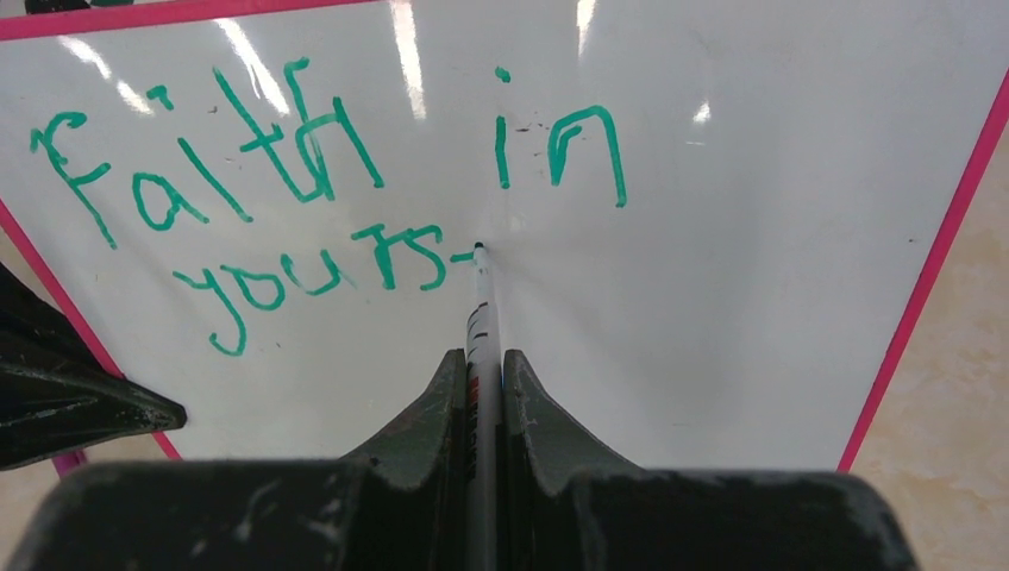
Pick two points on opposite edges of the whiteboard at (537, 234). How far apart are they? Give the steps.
Actual size ≈ 33.8 cm
Edges: (13, 234), (935, 234)
Size in the image = 935 − 13 = 922 px
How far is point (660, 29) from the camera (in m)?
0.144
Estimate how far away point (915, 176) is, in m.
0.166
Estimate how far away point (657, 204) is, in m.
0.176
